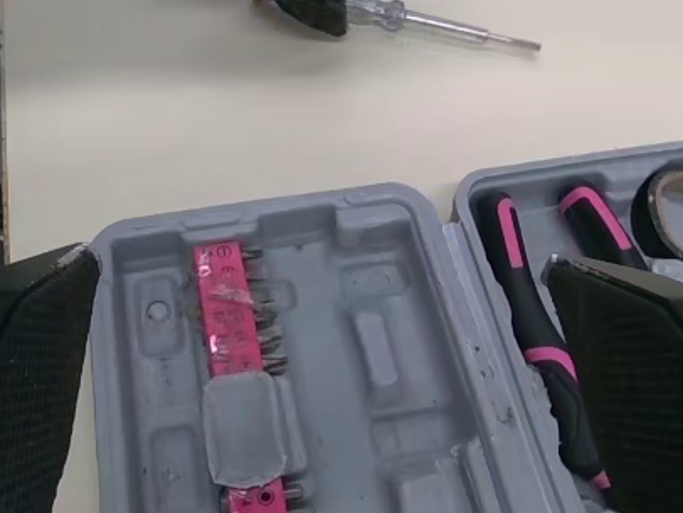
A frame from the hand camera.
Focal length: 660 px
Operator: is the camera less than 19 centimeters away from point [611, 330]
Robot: yes
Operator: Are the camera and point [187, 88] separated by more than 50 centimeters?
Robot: no
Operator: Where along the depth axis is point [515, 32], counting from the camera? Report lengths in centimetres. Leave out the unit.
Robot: 30.7
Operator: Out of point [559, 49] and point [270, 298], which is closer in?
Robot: point [270, 298]
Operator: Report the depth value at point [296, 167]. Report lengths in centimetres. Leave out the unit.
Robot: 25.8
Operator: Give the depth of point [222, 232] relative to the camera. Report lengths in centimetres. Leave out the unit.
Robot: 22.1
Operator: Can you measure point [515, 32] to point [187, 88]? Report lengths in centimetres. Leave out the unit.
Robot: 15.4
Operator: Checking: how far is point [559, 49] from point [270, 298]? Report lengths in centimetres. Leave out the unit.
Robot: 18.5
